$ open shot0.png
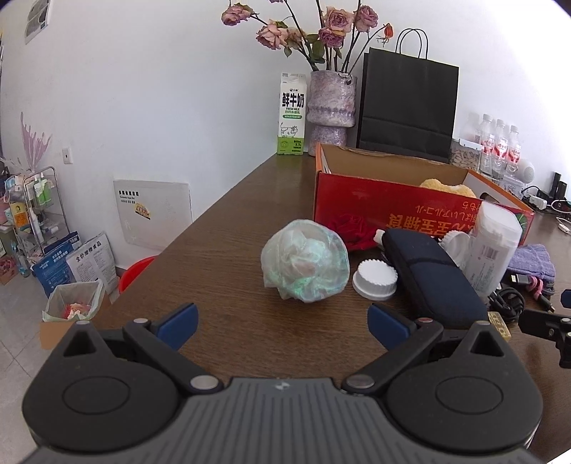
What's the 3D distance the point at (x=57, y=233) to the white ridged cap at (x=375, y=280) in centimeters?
approximately 172.5 centimetres
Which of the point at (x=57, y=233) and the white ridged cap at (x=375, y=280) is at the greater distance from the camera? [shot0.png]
the point at (x=57, y=233)
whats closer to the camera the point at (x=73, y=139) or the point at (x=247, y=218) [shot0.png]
the point at (x=247, y=218)
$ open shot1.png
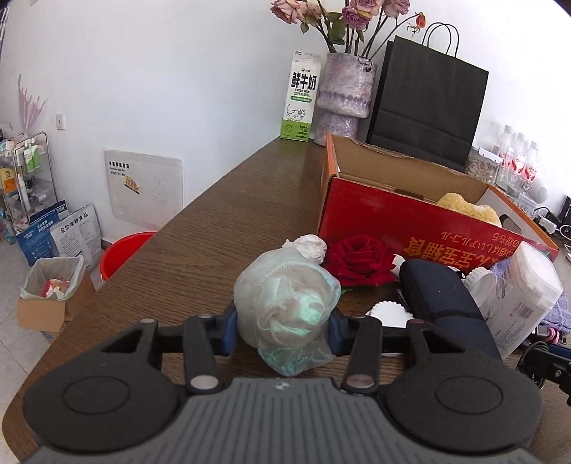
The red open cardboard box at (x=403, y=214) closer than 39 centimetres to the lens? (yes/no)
yes
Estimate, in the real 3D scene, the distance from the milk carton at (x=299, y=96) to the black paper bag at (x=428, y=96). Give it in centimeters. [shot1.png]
approximately 31.3 centimetres
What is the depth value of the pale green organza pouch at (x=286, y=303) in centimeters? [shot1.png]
approximately 11.4 centimetres
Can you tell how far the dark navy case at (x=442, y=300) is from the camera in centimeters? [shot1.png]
approximately 16.3 centimetres
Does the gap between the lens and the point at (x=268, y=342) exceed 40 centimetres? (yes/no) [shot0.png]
no
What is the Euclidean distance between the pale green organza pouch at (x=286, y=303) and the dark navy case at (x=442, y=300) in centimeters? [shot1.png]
approximately 12.4 centimetres
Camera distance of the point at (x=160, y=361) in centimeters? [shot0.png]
approximately 6.5 centimetres
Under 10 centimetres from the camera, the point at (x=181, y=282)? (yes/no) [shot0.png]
no
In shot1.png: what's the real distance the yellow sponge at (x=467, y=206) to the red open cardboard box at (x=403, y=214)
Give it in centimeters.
approximately 16.3 centimetres
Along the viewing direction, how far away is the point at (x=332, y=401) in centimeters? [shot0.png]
approximately 5.1 centimetres
